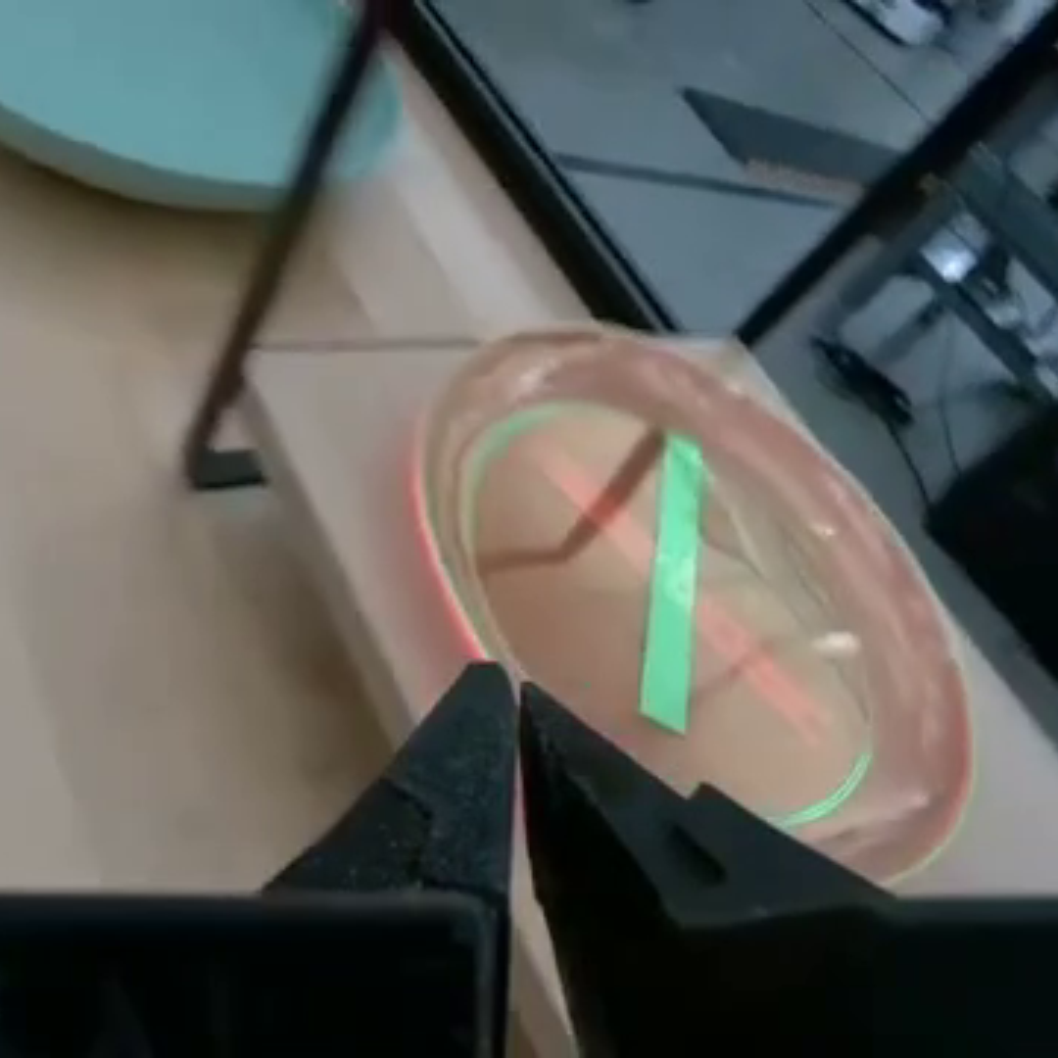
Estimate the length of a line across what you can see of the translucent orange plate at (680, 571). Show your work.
Real size ≈ 16.0 cm
Opposite edges: (439, 406), (971, 764)
Apparent size = √((971 − 439)² + (764 − 406)²) = 641 px
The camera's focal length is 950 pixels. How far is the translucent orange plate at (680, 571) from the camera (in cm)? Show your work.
Depth = focal length × real size / apparent size = 950 × 16.0 / 641 = 23.7 cm
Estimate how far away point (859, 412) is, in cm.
242.6
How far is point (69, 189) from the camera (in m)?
0.302
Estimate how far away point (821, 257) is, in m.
0.312
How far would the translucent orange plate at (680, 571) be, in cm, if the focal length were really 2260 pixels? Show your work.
Depth = focal length × real size / apparent size = 2260 × 16.0 / 641 = 56.4 cm
